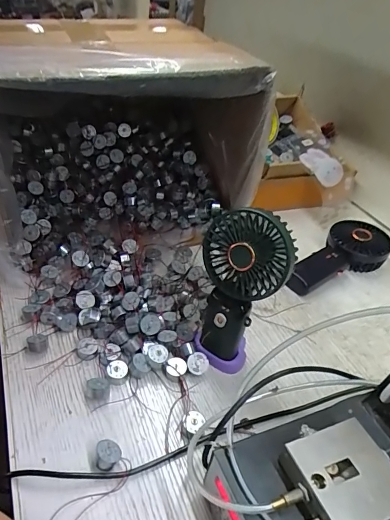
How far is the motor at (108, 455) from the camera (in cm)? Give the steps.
Endpoints: (108, 439), (108, 471)
Real span ≈ 2.9 cm
Span in the image = 471 − 439 = 32 px
Focal length ≈ 390 px
Depth = focal length × real span / span in the image = 390 × 2.9 / 32 = 35.3 cm
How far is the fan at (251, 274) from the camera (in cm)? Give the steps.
Endpoints: (234, 209), (231, 361)
Real span ≈ 16.0 cm
Span in the image = √((234 − 231)² + (361 − 209)²) = 152 px
Depth = focal length × real span / span in the image = 390 × 16.0 / 152 = 41.1 cm
